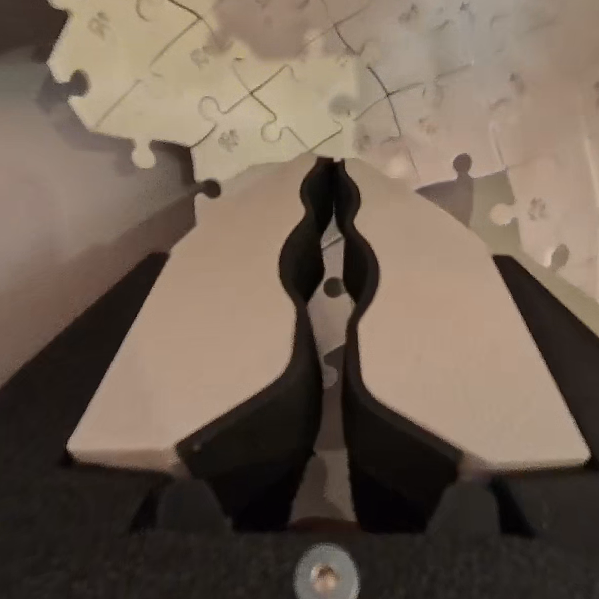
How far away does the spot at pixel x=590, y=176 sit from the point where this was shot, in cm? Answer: ~11.5 cm.
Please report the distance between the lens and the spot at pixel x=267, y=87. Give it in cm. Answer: ~14.0 cm.
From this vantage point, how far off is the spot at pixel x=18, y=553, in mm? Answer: ~61 mm.
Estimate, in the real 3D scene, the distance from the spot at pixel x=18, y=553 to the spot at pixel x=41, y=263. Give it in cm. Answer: ~10.4 cm.
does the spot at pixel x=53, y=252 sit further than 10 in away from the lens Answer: No.
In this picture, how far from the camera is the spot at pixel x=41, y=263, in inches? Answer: ~5.9 in.
